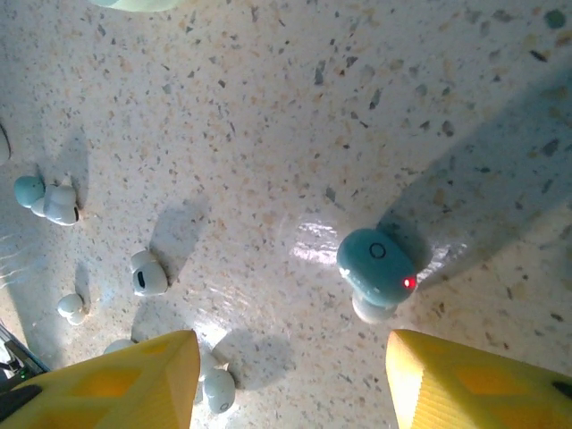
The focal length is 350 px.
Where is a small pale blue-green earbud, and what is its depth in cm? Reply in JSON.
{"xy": [29, 187], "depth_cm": 21.7}
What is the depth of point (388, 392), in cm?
11.4
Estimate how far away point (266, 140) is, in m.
0.11
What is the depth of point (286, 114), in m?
0.10
